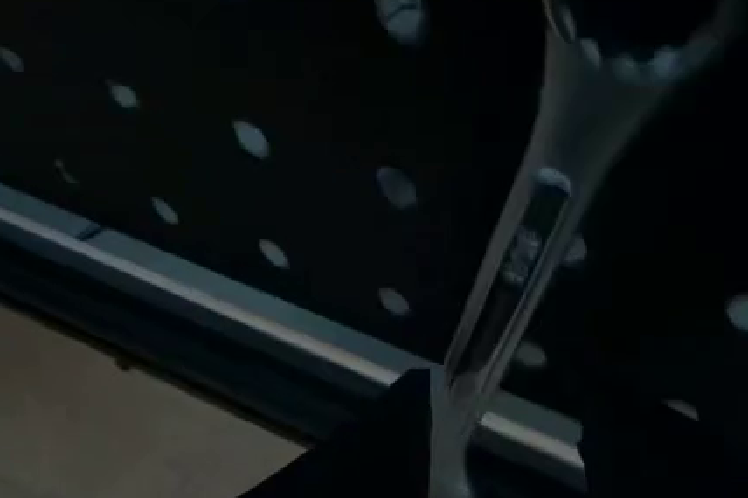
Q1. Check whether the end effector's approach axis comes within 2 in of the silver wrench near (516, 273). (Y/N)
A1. Y

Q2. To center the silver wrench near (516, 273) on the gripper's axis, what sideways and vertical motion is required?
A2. right 0.1 in, up 0.8 in

